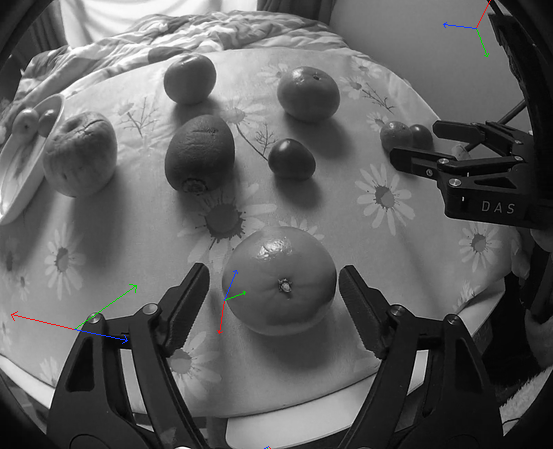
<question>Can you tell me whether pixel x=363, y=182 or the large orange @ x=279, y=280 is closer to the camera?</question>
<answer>large orange @ x=279, y=280</answer>
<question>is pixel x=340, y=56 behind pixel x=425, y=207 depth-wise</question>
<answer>Yes</answer>
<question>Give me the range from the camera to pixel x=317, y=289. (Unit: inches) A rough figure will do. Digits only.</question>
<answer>3</answer>
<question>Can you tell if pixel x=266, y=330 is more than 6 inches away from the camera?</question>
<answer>No</answer>
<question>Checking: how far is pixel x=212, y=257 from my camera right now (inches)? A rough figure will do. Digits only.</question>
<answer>5</answer>
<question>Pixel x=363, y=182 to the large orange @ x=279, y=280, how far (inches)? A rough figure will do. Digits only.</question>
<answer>5</answer>
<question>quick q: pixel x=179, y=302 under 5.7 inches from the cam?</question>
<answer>Yes</answer>
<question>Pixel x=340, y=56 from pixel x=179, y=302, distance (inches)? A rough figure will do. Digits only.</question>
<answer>15</answer>
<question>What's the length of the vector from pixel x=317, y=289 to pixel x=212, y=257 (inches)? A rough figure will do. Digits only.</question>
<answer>3</answer>
